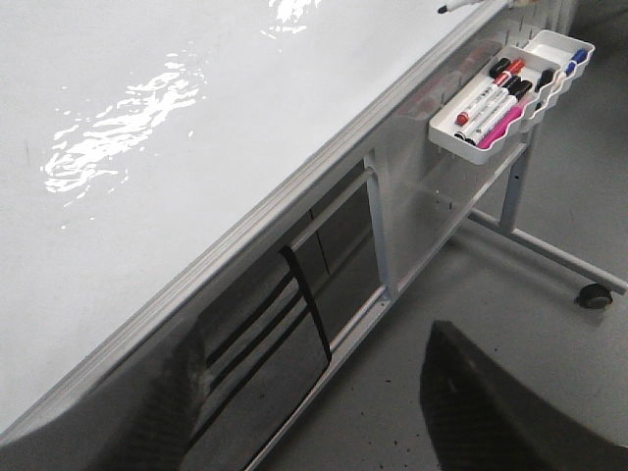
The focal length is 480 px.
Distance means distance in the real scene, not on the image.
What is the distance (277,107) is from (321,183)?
0.077 metres

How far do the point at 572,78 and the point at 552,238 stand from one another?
722 millimetres

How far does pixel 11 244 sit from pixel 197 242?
11.6cm

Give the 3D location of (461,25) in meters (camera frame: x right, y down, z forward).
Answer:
(0.148, -0.192, 0.491)

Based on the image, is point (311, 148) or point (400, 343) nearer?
point (311, 148)

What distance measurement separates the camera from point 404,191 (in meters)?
0.641

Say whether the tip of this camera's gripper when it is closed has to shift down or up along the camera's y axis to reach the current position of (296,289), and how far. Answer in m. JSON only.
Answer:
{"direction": "down", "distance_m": 0.048}

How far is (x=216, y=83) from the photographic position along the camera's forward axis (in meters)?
0.363

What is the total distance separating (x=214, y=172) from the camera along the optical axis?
1.194ft

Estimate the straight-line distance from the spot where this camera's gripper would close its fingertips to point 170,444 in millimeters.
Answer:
38

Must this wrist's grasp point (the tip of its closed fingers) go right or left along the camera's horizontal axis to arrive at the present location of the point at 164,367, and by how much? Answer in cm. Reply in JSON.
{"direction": "left", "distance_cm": 2.6}

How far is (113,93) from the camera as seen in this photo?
0.327m

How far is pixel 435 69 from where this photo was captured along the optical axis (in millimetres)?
469

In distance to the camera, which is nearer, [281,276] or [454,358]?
[454,358]

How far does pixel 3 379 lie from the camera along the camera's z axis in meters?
0.299

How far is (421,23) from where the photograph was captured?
462mm

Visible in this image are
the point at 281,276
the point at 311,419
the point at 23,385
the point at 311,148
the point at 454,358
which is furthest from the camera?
the point at 311,419

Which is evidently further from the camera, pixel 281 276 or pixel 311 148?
pixel 281 276

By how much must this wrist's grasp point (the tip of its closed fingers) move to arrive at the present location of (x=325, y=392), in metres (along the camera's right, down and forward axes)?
(0.025, 0.379, 1.014)

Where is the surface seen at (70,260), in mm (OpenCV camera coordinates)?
(-158, 29, 316)

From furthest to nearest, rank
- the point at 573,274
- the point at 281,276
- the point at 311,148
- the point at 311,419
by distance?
the point at 573,274 > the point at 311,419 > the point at 281,276 > the point at 311,148

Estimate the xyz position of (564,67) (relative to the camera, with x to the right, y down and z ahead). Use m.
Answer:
(0.335, -0.199, 0.655)

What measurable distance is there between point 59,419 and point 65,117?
28.8cm

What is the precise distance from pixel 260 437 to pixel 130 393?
0.612m

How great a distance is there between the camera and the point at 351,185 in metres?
0.536

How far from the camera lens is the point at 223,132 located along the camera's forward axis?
367mm

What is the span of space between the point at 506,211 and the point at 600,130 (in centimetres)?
58.6
